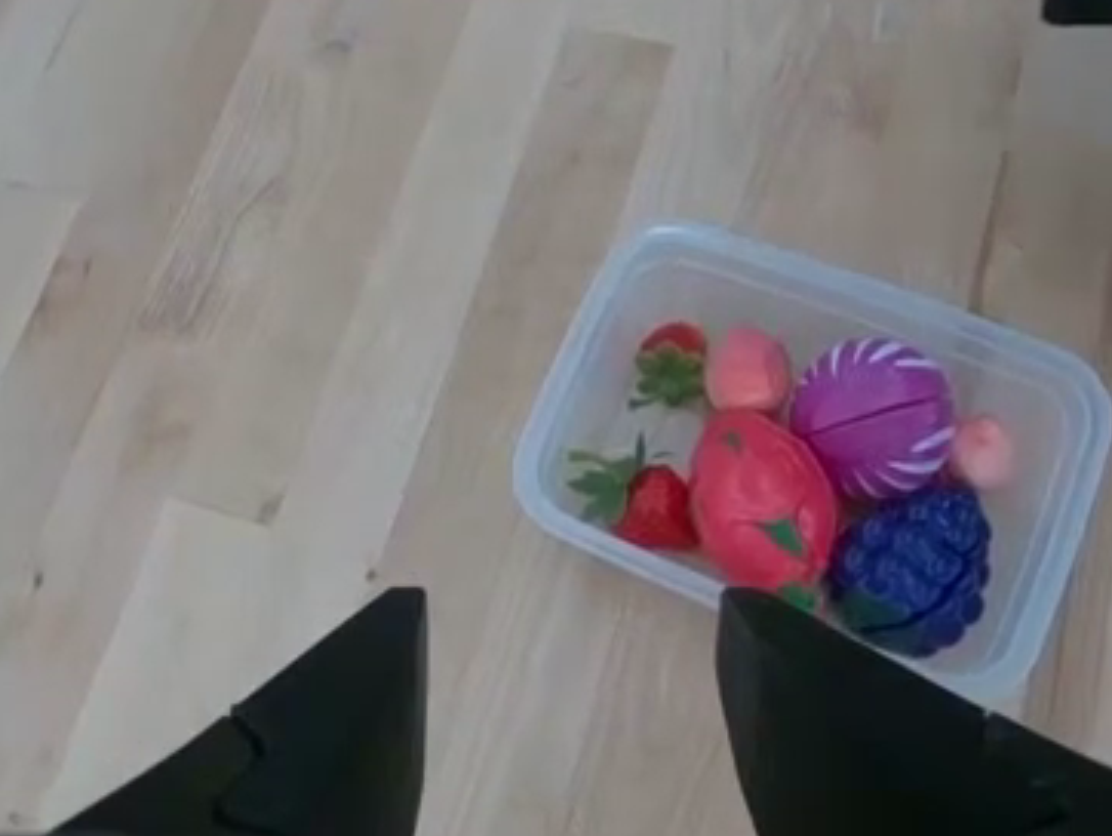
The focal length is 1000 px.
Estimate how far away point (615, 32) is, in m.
0.434
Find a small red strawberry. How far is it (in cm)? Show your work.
Pixel: (637, 493)
Edge pixels: (583, 509), (686, 489)
Apparent span = √((686 - 583)² + (509 - 489)²) = 105 px
Physical span ≈ 3.7 cm
Depth = focal length · physical span / apparent span = 1000 · 3.7 / 105 = 35.2 cm
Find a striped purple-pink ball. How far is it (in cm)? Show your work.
Pixel: (873, 394)
Edge pixels: (828, 350), (929, 478)
Apparent span = √((929 - 828)² + (478 - 350)²) = 163 px
Physical span ≈ 5.4 cm
Depth = focal length · physical span / apparent span = 1000 · 5.4 / 163 = 33.1 cm
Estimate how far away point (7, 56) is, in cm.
47.1
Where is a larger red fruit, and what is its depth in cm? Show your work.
Pixel: (766, 502)
Edge pixels: (693, 480), (833, 527)
Apparent span = √((833 - 693)² + (527 - 480)²) = 148 px
Physical span ≈ 4.7 cm
Depth = focal length · physical span / apparent span = 1000 · 4.7 / 148 = 31.8 cm
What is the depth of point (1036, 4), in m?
0.411
